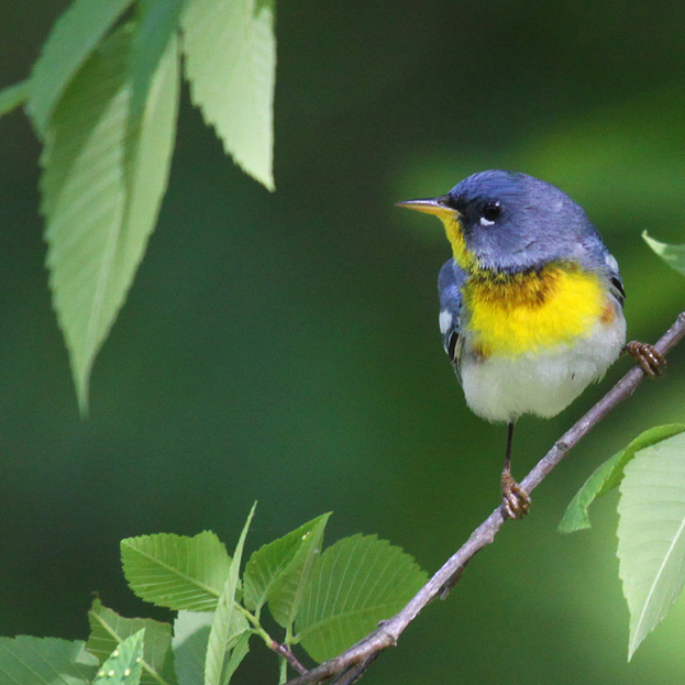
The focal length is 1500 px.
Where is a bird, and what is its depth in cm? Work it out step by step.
Position in the image: (527, 302)
Opposite edges: (504, 170), (523, 515)
Size in the image = √((523 - 504)² + (515 - 170)²) = 346 px
Physical size ≈ 8.3 cm
Depth = focal length · physical size / size in the image = 1500 · 8.3 / 346 = 36.0 cm
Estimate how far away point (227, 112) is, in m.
0.213
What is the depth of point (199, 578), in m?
0.279
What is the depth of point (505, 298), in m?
0.358
